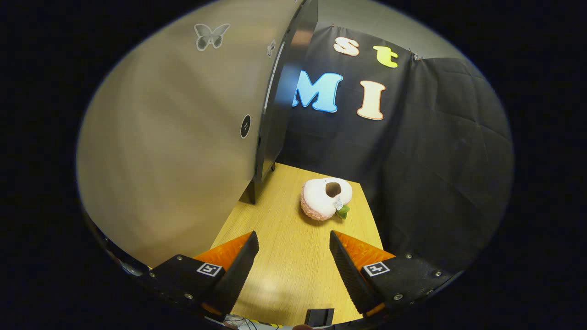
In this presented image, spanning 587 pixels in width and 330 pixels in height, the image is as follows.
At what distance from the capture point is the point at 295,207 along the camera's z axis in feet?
1.52

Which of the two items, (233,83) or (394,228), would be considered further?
(394,228)

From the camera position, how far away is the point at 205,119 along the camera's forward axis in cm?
12.4

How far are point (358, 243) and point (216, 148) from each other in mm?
196

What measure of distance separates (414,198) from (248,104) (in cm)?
82.7

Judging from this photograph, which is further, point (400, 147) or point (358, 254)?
point (400, 147)

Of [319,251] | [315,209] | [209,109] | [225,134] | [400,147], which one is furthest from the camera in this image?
[400,147]

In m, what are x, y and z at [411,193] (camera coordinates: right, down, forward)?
(0.614, 0.146, 0.576)

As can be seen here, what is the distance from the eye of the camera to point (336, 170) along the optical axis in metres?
0.86

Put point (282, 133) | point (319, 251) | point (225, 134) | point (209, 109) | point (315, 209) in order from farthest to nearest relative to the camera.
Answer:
point (282, 133), point (315, 209), point (319, 251), point (225, 134), point (209, 109)

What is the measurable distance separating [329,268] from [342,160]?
2.255 ft

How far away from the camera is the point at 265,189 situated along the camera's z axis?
1.712 ft

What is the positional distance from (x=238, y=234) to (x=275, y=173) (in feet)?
1.21

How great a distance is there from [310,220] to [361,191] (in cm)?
35.4

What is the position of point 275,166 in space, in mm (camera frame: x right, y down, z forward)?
(-88, -11, 697)

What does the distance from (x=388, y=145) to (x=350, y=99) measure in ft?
1.30

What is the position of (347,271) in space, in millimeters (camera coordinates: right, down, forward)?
(39, 85, 76)

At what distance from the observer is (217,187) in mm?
194

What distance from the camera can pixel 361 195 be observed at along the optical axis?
607 mm

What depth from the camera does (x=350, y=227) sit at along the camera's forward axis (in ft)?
1.34

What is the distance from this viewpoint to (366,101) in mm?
712

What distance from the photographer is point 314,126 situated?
796 millimetres

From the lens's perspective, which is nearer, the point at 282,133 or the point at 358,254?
the point at 358,254
